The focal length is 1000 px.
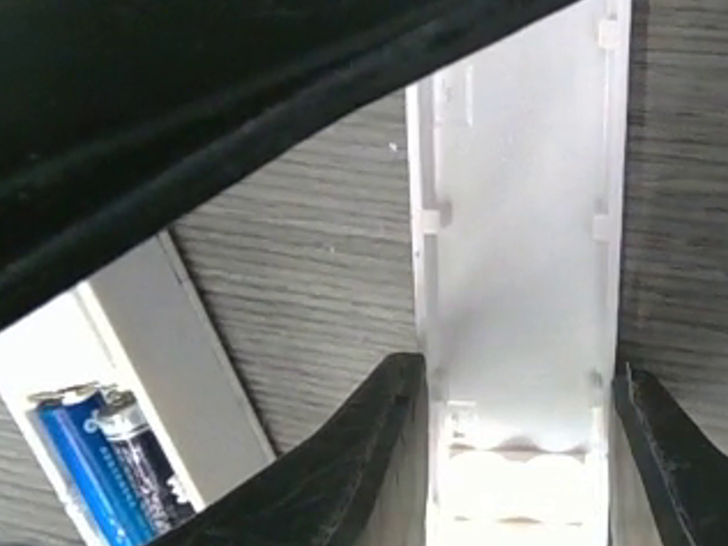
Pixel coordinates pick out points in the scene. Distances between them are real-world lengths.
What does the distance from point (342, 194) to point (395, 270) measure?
1.4 cm

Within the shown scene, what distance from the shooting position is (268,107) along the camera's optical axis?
0.070m

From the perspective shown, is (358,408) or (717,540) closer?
(717,540)

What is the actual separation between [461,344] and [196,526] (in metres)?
0.067

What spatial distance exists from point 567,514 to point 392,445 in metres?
0.057

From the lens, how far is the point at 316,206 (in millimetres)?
158

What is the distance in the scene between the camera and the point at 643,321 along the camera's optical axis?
0.141 m

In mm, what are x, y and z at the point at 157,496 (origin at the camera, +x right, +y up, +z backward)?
(-32, -36, -170)

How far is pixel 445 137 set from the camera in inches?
5.36

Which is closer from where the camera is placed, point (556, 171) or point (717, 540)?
point (717, 540)

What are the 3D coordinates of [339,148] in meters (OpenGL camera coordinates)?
(-0.003, 0.019, -0.152)

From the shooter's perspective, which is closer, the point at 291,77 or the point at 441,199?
the point at 291,77

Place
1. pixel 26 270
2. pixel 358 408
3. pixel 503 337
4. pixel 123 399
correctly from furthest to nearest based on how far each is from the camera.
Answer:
pixel 123 399 > pixel 503 337 > pixel 358 408 > pixel 26 270

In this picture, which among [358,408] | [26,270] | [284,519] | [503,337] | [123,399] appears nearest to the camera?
[26,270]

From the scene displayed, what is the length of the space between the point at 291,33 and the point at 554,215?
7.4 centimetres

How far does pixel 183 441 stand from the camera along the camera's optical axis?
166 mm

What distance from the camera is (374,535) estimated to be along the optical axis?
0.277 ft

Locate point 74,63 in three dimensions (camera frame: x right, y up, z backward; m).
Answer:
(-0.018, 0.013, -0.066)

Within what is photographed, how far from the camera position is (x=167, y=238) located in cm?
17.2

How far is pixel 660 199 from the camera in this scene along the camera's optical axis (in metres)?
0.133

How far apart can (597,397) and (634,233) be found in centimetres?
2.6

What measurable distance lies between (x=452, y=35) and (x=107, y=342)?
0.099 m

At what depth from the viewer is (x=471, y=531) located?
159 millimetres
